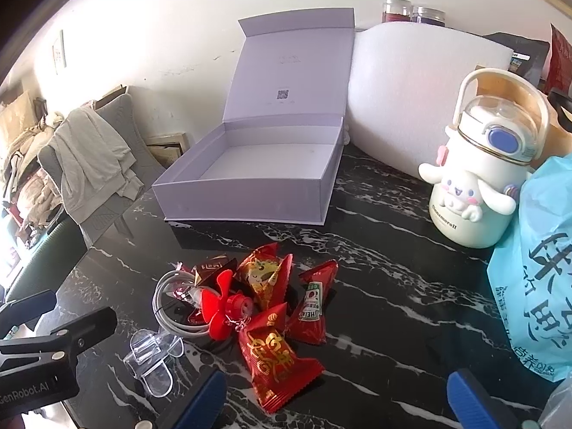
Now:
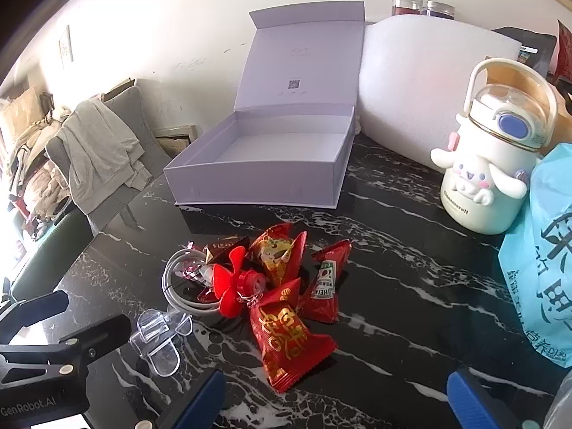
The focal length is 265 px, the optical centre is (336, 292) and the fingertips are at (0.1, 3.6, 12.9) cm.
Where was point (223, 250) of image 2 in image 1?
[211, 273]
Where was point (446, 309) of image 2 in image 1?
[433, 327]
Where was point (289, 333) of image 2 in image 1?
[277, 358]
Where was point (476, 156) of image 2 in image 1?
[464, 171]
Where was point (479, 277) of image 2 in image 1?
[467, 293]
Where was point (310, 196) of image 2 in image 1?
[297, 213]
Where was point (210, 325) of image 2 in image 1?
[201, 346]
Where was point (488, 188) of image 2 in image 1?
[476, 205]
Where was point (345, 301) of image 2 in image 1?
[332, 321]
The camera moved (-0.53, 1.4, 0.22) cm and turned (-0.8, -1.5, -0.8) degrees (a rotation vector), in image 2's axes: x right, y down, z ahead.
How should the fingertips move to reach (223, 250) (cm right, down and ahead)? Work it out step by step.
Match in image 1: (211, 273)
Lens distortion: small
Without the rotation = (211, 273) rotated by (0.8, 1.5, 0.8) degrees = (220, 268)
Disparity in y = 268 - 250 = 18 px
Pixels from centre = 268 - 292 = -24 px
Depth = (focal length * move down - pixels from centre * move ahead) / disparity = (265 * 1.4 - (-24) * 0.22) / 18 = (371 - (-5.28)) / 18 = 376.28 / 18 = 20.9 cm
Right of the camera ~ -9.6 cm
Down from the camera ~ -3.5 cm
Offset = (right, down, depth) - fingertips = (-9.6, -3.5, 20.9) - (0.1, 3.6, 12.9) = (-9.7, -7.1, 8.0) cm
Would closing now pinch that exact spot? no
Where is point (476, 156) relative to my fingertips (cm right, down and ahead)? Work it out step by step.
Match in image 1: (464, 171)
Lens distortion: too large to triangulate
Depth by eye ~ 19.2 cm
Right of the camera ~ 12.6 cm
Down from the camera ~ -12.3 cm
Offset = (right, down, depth) - fingertips = (12.6, -12.3, 19.2) - (0.1, 3.6, 12.9) = (12.5, -15.9, 6.3) cm
Would closing now pinch that exact spot? no
